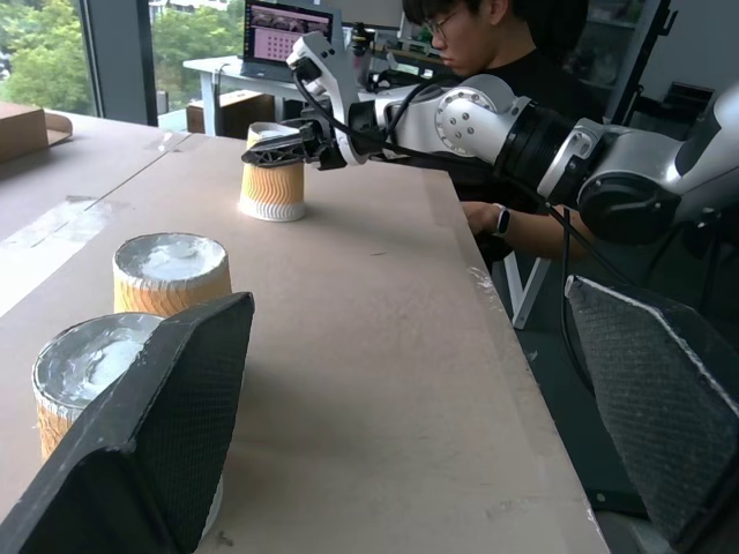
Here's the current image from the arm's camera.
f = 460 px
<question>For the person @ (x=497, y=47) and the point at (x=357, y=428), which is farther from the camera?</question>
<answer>The person @ (x=497, y=47) is further.</answer>
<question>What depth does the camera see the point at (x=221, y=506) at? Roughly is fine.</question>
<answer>8 inches, roughly.</answer>
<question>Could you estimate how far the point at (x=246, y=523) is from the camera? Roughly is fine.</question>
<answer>About 8 inches.</answer>
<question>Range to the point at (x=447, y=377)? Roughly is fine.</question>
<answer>The camera is 12 inches from the point at (x=447, y=377).</answer>
